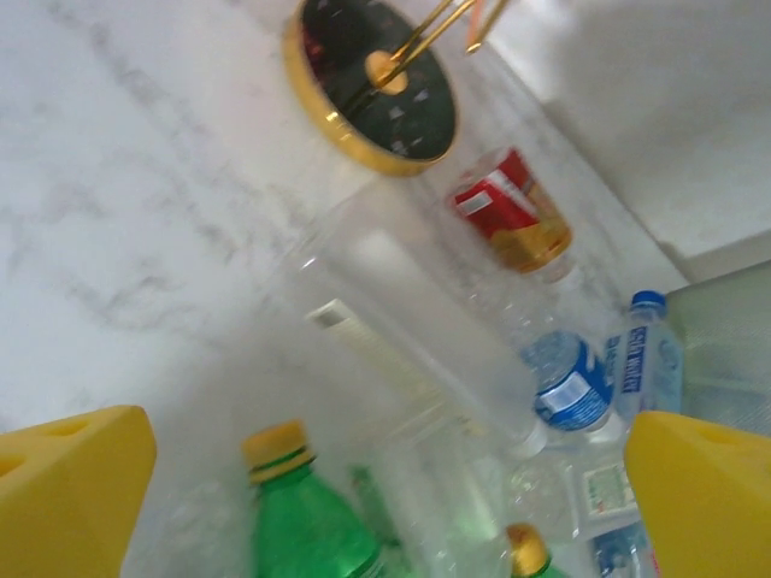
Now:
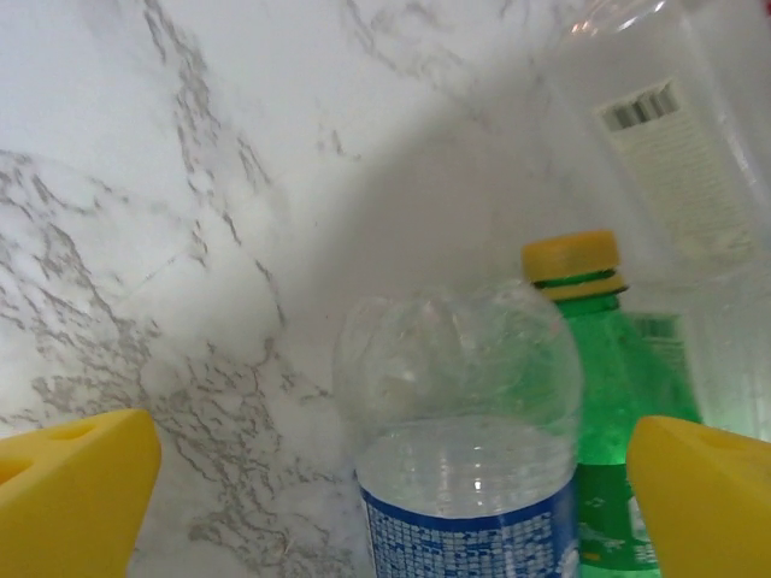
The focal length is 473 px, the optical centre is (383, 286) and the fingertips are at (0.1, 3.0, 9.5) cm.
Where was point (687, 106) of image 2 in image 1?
[352, 315]
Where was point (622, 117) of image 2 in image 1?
[324, 320]
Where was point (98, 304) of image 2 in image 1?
out of view
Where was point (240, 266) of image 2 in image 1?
out of view
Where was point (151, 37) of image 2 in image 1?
out of view
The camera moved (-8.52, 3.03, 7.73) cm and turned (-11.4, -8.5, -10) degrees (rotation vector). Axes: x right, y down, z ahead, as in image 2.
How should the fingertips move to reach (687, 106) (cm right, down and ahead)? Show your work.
Match in image 1: (352, 315)
Lens distortion: small
Corrected for the turn = (352, 315) rotated by (11.4, 8.5, 10) degrees = (426, 221)
Disparity in x = 426 - 687 = -261 px
Pixels from centre = 426 - 383 = 43 px
Depth = (focal length * move right - pixels from centre * move ahead) / disparity = (473 * (-8.52) - 43 * 7.73) / (-261) = (-4029.96 - 332.39) / (-261) = -4362.35 / (-261) = 16.7 cm
Right of the camera ~ 10.9 cm
Down from the camera ~ -6.5 cm
Offset = (right, down, depth) - fingertips = (10.9, -6.5, 16.7) - (0.1, 3.0, 9.5) = (10.8, -9.5, 7.2) cm
Between the fingers? no
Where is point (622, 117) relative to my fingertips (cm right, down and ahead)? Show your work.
Match in image 1: (324, 320)
Lens distortion: small
Corrected for the turn = (324, 320) rotated by (11.4, 8.5, 10) degrees = (397, 221)
Disparity in x = 397 - 622 = -225 px
Pixels from centre = 397 - 383 = 14 px
Depth = (focal length * move right - pixels from centre * move ahead) / disparity = (473 * (-8.52) - 14 * 7.73) / (-225) = (-4029.96 - 108.22) / (-225) = -4138.18 / (-225) = 18.4 cm
Right of the camera ~ 9.4 cm
Down from the camera ~ -6.7 cm
Offset = (right, down, depth) - fingertips = (9.4, -6.7, 18.4) - (0.1, 3.0, 9.5) = (9.3, -9.7, 8.9) cm
Between the fingers? no
